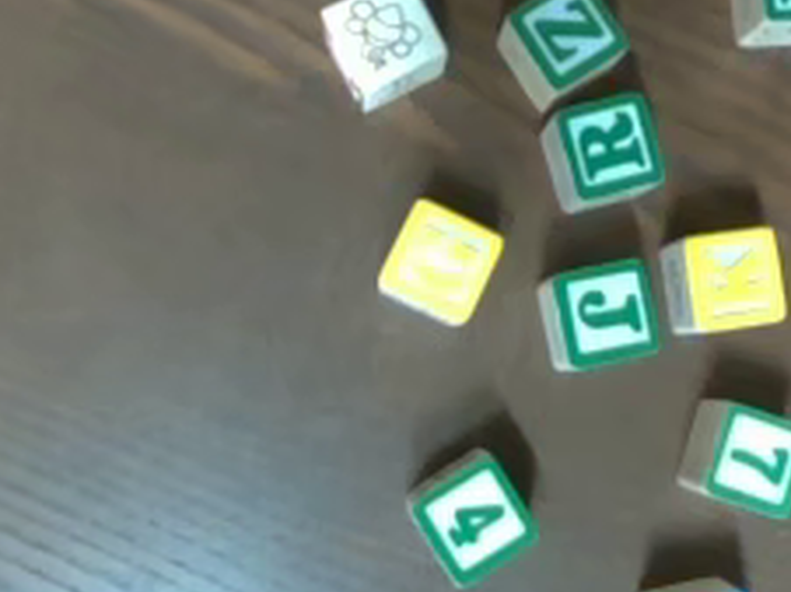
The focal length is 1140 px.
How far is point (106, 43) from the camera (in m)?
0.374
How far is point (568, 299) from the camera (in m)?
0.354
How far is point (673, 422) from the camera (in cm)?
38.4
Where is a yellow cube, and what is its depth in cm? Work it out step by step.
Pixel: (446, 250)
Endpoints: (416, 311), (462, 220)
Apparent size = √((462 − 416)² + (311 − 220)²) = 102 px
Actual size ≈ 3.1 cm
Depth = focal length × actual size ÷ apparent size = 1140 × 3.1 ÷ 102 = 34.6 cm
